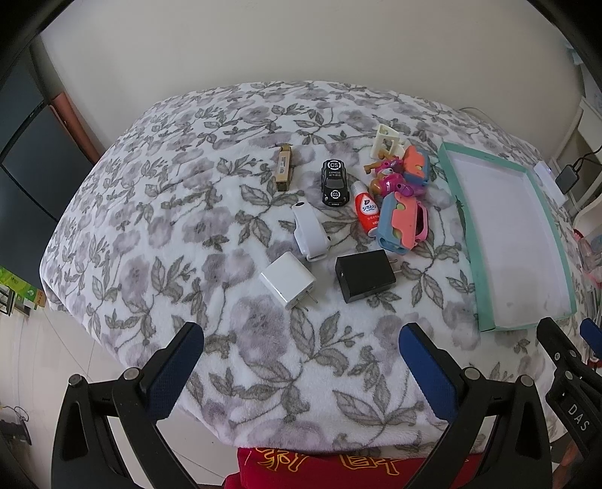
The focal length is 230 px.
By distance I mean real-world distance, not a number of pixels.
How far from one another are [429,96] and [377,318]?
1.904ft

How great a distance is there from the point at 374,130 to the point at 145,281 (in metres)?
0.442

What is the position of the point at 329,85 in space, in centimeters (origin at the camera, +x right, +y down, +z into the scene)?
(7.3, -42.3, 44.9)

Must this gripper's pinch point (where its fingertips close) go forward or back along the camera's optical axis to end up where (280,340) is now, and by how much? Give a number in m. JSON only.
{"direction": "forward", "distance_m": 0.092}

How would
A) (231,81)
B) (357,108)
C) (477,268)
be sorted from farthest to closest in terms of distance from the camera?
1. (231,81)
2. (357,108)
3. (477,268)

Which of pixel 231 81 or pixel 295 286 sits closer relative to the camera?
pixel 295 286

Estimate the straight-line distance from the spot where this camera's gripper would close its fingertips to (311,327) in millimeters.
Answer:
103

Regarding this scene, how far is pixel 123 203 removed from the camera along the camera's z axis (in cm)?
34.6

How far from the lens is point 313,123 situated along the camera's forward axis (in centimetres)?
37.6

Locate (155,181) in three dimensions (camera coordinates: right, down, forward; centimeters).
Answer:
(-27.0, -14.4, 35.5)

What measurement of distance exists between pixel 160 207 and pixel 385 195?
13.40 inches

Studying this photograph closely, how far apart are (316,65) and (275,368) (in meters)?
0.658

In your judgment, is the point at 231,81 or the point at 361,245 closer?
the point at 361,245

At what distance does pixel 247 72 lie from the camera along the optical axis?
19.53 inches

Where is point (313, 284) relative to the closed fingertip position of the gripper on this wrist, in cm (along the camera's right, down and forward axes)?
(1.4, -0.8, 10.0)

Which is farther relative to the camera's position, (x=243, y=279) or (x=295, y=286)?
(x=243, y=279)

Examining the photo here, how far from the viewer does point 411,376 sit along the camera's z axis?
19.3 cm

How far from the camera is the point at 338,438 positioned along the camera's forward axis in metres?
0.167

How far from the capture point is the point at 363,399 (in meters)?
0.189

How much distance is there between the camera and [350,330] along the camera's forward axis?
222mm

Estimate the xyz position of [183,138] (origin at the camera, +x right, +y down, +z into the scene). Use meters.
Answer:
(-0.253, -0.261, 0.409)

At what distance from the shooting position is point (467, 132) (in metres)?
0.349

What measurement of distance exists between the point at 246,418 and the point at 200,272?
0.177 m

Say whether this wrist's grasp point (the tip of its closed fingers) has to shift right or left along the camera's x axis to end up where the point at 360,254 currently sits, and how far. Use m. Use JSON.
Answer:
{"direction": "right", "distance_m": 0.061}

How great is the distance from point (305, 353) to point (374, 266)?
109 millimetres

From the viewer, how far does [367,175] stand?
307 mm

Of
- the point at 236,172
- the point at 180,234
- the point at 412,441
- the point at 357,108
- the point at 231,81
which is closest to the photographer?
the point at 412,441
